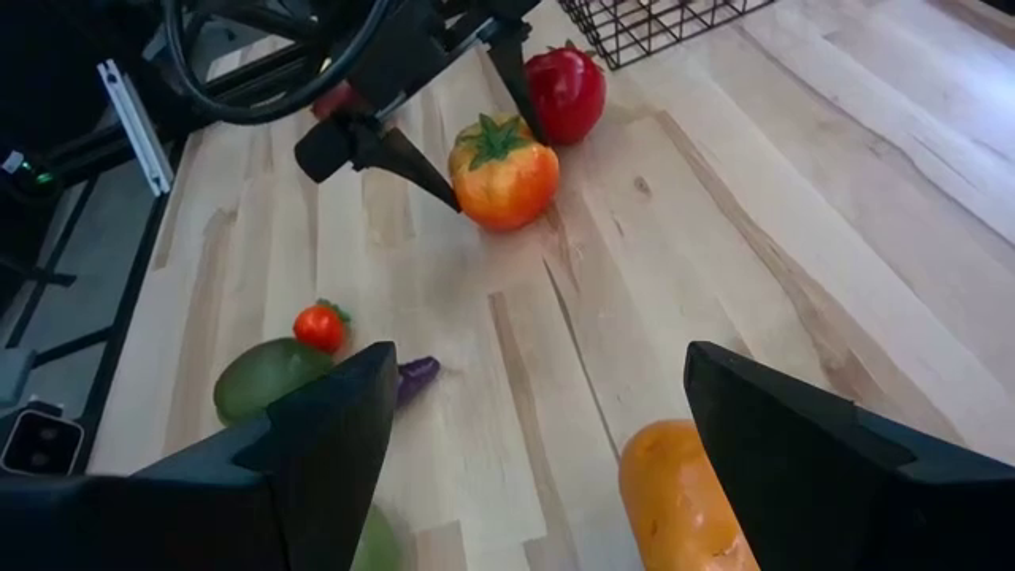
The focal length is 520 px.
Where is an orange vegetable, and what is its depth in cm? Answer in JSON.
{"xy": [501, 167], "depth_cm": 33.7}
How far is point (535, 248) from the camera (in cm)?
36.2
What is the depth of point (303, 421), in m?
0.071
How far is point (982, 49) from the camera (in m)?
0.342
